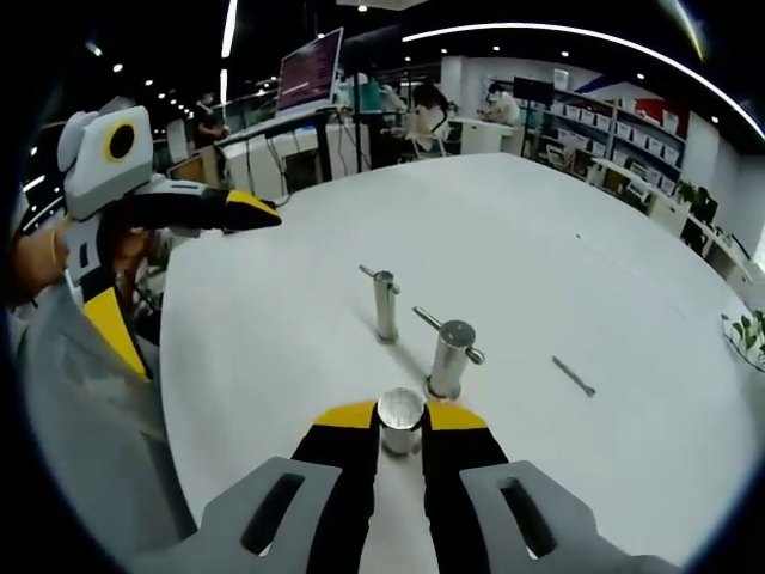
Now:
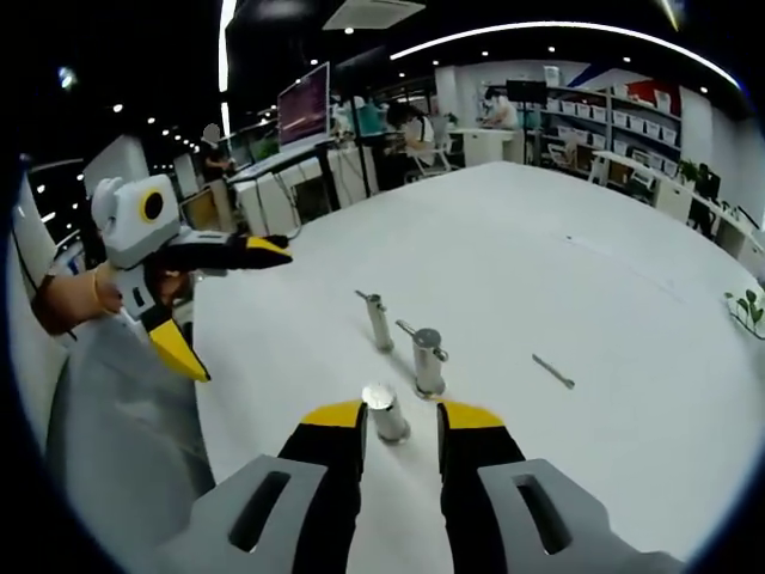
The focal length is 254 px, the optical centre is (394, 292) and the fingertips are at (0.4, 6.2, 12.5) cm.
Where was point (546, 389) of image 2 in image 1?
[565, 396]
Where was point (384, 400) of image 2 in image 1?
[407, 416]
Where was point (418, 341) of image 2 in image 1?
[448, 337]
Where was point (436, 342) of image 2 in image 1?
[469, 339]
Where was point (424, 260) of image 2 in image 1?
[432, 240]
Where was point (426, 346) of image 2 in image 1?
[456, 343]
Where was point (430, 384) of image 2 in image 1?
[447, 387]
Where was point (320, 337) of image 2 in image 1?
[310, 318]
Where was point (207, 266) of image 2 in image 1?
[178, 223]
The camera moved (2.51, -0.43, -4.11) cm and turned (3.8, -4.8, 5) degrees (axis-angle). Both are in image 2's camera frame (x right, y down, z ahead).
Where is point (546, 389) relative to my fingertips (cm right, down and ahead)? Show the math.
Same point in image 1: (565, 396)
Lens distortion: too large to triangulate
Depth by eye ≈ 17.8 cm
Right of the camera ≈ 13.1 cm
Down from the camera ≈ 8.3 cm
From the fingertips = (right, down, depth) - fingertips = (13.1, 8.3, 17.8) - (0.4, 6.2, 12.5) = (12.7, 2.1, 5.3) cm
Between the fingers? no
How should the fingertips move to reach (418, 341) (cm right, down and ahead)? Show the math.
Same point in image 1: (448, 337)
Lens distortion: small
With the camera's turn undone = (448, 337) rotated by (-3.8, 4.8, -5) degrees = (476, 350)
Shift in x = 476 - 418 = 58 px
Pixels from centre = 476 - 394 = 82 px
Depth = (focal length * move right - pixels from centre * move ahead) / shift = (254 * 2.51 - 82 * (-4.11)) / 58 = (637.54 - (-337.02)) / 58 = 974.56 / 58 = 16.8 cm
Right of the camera = (x - centre x) * depth / focal length = (418 - 394) * 16.8 / 254 = 1.6 cm
Down from the camera = (y - centre y) * depth / focal length = (341 - 292) * 16.8 / 254 = 3.2 cm
From the fingertips = (right, down, depth) - fingertips = (1.6, 3.2, 16.8) - (0.4, 6.2, 12.5) = (1.2, -3.0, 4.3) cm
Between the fingers? no
